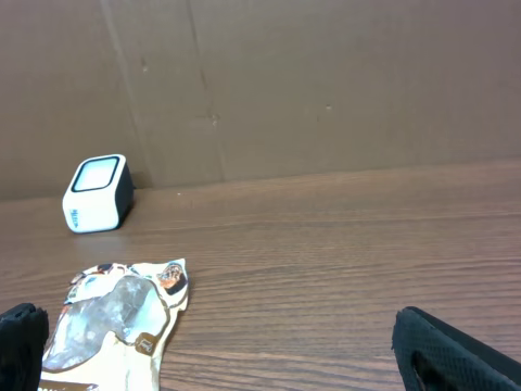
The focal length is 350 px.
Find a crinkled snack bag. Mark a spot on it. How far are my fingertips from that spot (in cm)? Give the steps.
Where the fingertips would meet: pixel (226, 323), depth ≈ 9.5 cm
Crinkled snack bag: pixel (125, 303), depth ≈ 35.1 cm
Forward = object depth − fingertip depth = 35.1 − 9.5 = 25.6 cm
Right of the fingertips ≈ -10.1 cm
Down from the fingertips ≈ 7.4 cm
Total distance = √(forward² + right² + down²) = √(25.6² + (-10.1)² + 7.4²) = 28.5 cm
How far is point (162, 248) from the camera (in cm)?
49.0
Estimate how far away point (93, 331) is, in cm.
32.8
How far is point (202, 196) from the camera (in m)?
0.621
